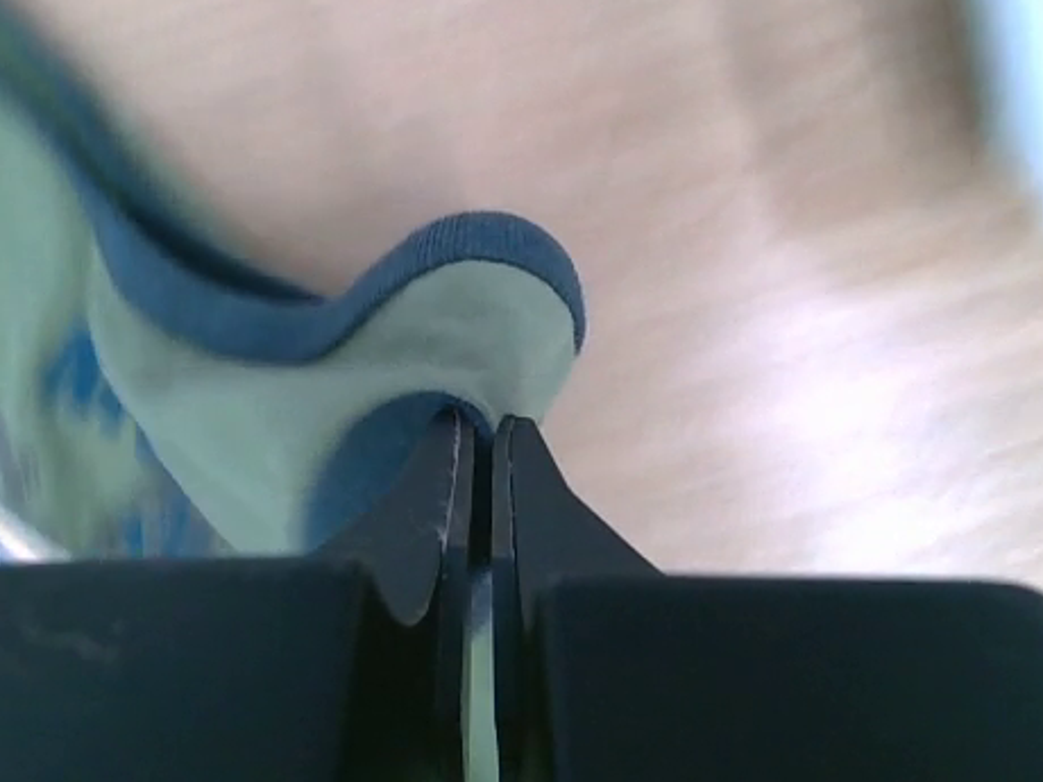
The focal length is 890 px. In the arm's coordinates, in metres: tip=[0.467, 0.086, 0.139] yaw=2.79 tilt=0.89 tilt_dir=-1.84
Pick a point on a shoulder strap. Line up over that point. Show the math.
Shoulder strap: at (341, 320)
Spot straight below the gripper: (533, 392)
Offset right in the image ≈ -0.034 m
Offset up in the image ≈ 0.020 m
Image right, in the arm's axes = (cos(yaw), sin(yaw)) = (cos(2.79), sin(2.79)) = (-0.939, 0.344)
Image up, in the arm's axes = (-sin(yaw), cos(yaw)) = (-0.344, -0.939)
Move = offset right * image right + offset up * image up = -0.034 * (-0.939, 0.344) + 0.020 * (-0.344, -0.939) = (0.025, -0.030) m
Target = tip + move = (0.467, 0.086) + (0.025, -0.030) = (0.492, 0.056) m
Distance to move = sqrt(0.025^2 + (-0.030)^2) = 0.039 m
Lined up before the move (within 0.02 m)? 0.039 >= 0.02, so no
